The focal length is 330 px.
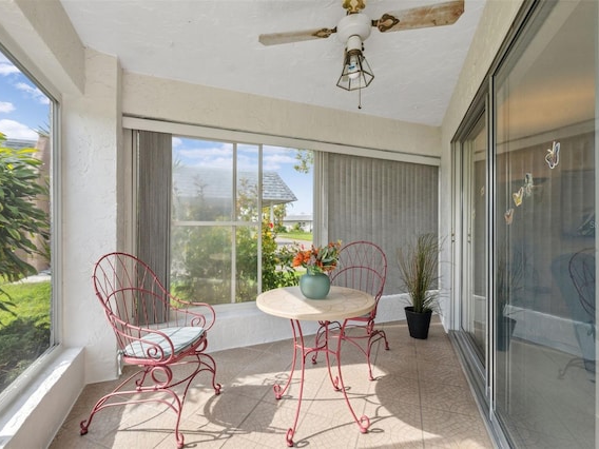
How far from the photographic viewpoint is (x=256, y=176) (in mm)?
3500

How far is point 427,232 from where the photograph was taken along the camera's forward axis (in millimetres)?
4392

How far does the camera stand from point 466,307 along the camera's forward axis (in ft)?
10.8

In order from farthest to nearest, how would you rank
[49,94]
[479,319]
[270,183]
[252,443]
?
[270,183], [479,319], [49,94], [252,443]

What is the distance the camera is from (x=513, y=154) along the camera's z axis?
1.69 meters

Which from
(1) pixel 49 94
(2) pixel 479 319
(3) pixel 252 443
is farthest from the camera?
(2) pixel 479 319

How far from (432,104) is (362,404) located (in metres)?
3.07

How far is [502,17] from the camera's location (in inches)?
69.4

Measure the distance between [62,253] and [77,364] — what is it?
0.81 meters

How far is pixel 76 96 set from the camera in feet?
7.95

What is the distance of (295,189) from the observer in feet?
12.4

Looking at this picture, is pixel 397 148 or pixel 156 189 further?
pixel 397 148

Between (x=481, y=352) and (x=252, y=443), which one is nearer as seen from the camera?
(x=252, y=443)

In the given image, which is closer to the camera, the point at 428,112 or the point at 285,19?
the point at 285,19

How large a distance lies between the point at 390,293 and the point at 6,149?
3.93 metres

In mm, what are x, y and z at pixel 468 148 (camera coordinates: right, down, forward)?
(1604, -726, 3166)

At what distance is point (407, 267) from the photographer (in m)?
4.19

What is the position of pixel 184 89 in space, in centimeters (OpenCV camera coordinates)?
(-108, -127, 304)

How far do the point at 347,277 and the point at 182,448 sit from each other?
2.49 metres

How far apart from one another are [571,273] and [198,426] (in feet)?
6.71

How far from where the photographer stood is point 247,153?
3.44 meters

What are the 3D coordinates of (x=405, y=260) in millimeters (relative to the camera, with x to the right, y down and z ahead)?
(1349, 464, 4233)

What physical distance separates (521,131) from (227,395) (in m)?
2.41
